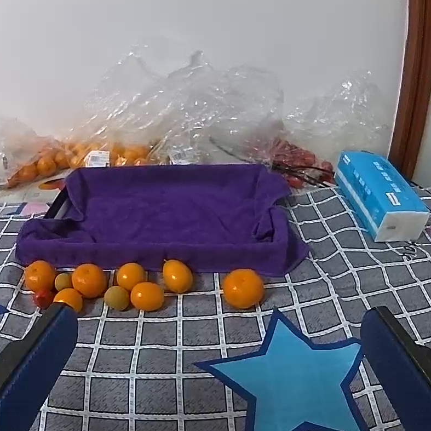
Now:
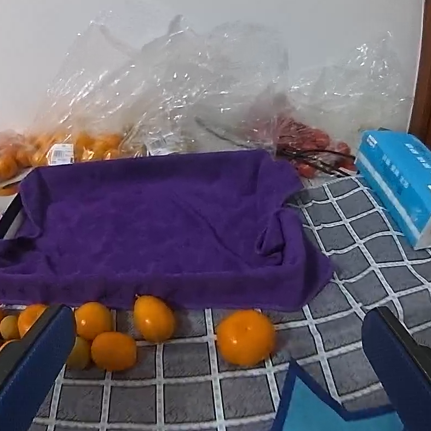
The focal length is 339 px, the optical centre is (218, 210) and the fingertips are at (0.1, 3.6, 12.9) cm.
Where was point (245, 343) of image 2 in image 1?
[241, 290]
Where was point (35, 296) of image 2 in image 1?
[84, 260]
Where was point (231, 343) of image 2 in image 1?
[232, 289]
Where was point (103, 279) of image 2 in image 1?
[139, 248]
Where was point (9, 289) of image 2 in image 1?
[61, 256]
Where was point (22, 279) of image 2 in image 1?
[75, 246]
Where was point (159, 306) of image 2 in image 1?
[181, 267]
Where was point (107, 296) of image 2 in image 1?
[142, 260]
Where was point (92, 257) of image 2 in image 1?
[127, 237]
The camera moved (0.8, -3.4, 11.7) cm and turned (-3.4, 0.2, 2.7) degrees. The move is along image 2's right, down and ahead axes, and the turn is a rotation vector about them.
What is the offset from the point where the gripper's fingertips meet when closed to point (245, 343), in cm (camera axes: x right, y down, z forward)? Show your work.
Same point in image 1: (241, 290)
Lens distortion: too large to triangulate
Depth: about 22.4 cm
Right of the camera: about 1.9 cm
Down from the camera: about 9.3 cm
Offset = (right, down, depth) - fingertips = (1.9, 9.3, 22.4) - (0.1, 3.6, 12.9) = (1.8, 5.7, 9.5) cm
Between the fingers? no
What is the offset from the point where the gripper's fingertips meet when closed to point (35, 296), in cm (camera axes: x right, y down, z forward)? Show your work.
Same point in image 1: (84, 260)
Lens distortion: too large to triangulate
Depth: about 27.2 cm
Right of the camera: about -16.8 cm
Down from the camera: about 7.9 cm
Offset = (right, down, depth) - fingertips = (-16.8, 7.9, 27.2) - (0.1, 3.6, 12.9) = (-16.9, 4.3, 14.3) cm
Between the fingers? no
